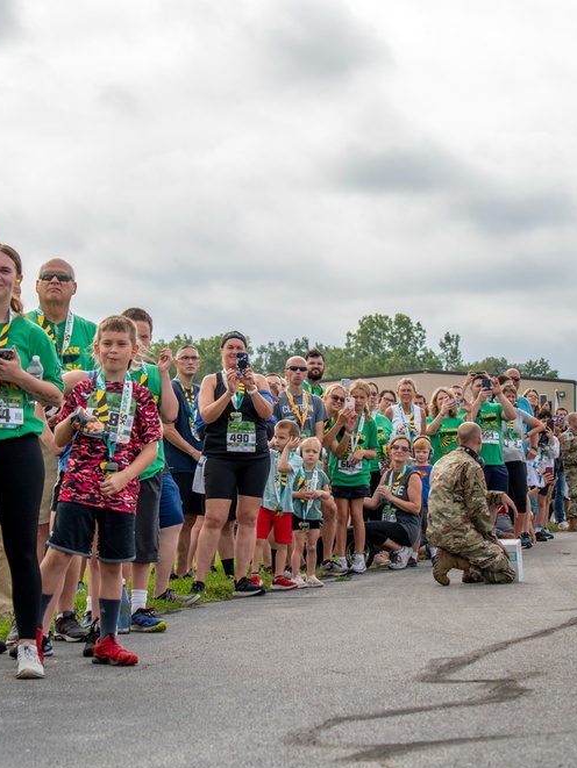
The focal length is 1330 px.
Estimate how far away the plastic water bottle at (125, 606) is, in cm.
878.1
